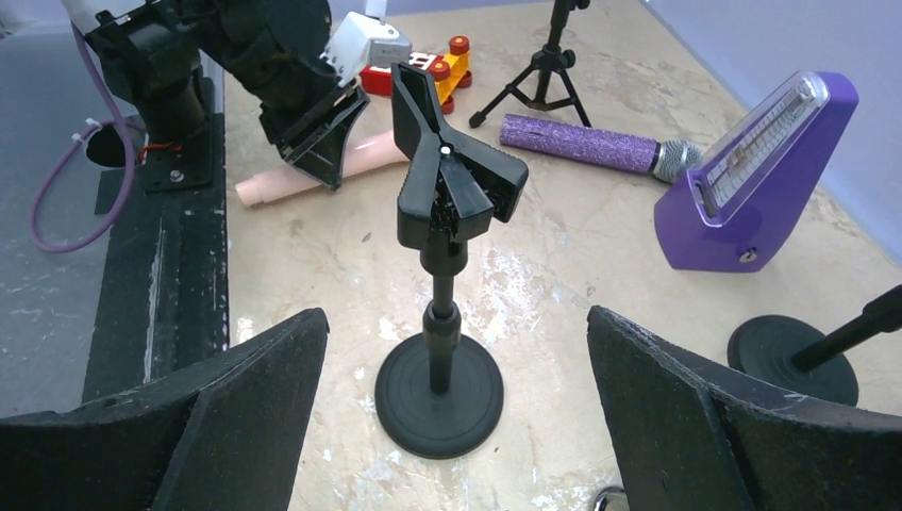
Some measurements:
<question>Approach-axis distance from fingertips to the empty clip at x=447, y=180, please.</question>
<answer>Estimated 5.6 centimetres.</answer>
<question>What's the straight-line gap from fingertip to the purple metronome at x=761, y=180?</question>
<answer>Something like 37.9 centimetres.</answer>
